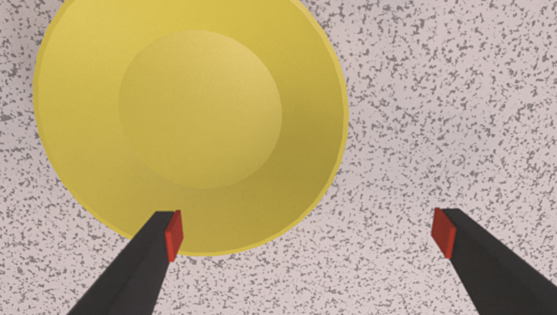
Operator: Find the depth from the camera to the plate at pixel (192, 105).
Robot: Somewhere near 245 millimetres.
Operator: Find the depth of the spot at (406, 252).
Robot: Somewhere near 284 millimetres.
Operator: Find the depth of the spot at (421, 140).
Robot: Somewhere near 256 millimetres.
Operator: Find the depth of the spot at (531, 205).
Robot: Somewhere near 271 millimetres.
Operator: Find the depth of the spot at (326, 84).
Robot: Somewhere near 224 millimetres.
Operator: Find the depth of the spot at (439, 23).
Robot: Somewhere near 231 millimetres.
